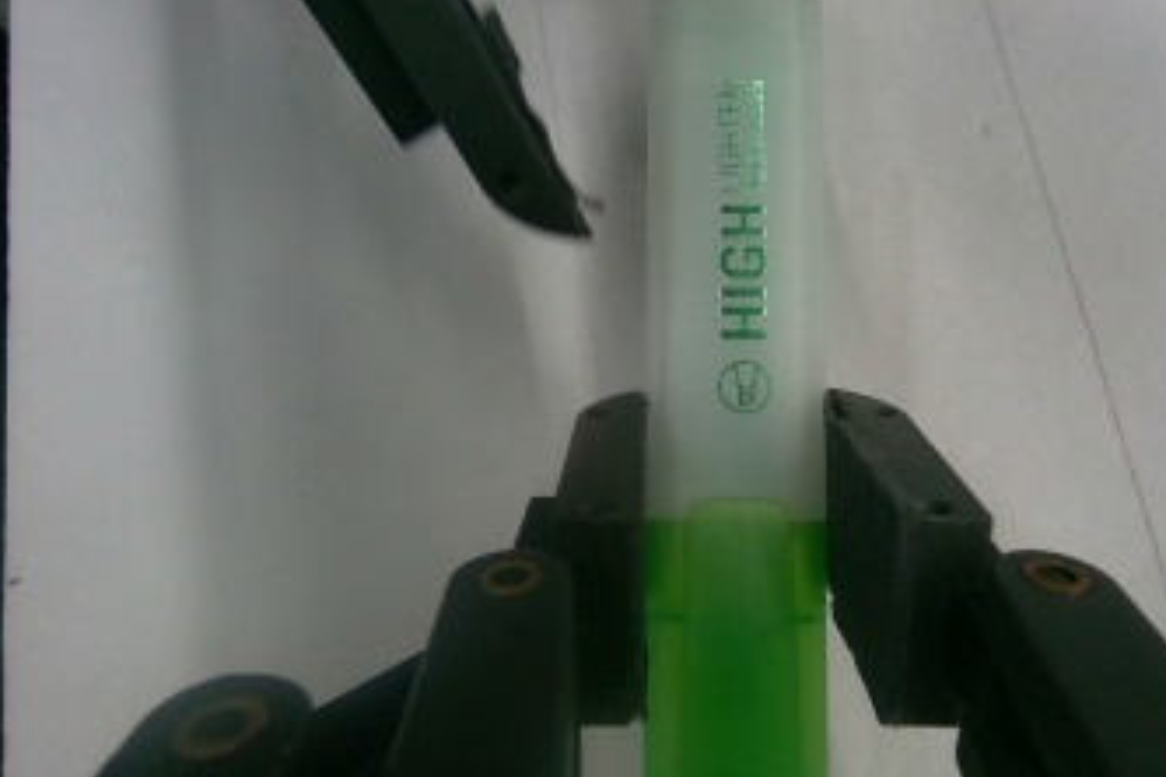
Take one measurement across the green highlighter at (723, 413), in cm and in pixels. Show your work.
Actual size ≈ 1.9 cm
Edges: (653, 413), (817, 413)
Size in pixels = 817 - 653 = 164 px
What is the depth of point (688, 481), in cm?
8.4
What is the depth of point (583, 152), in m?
0.149
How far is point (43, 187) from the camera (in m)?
0.146
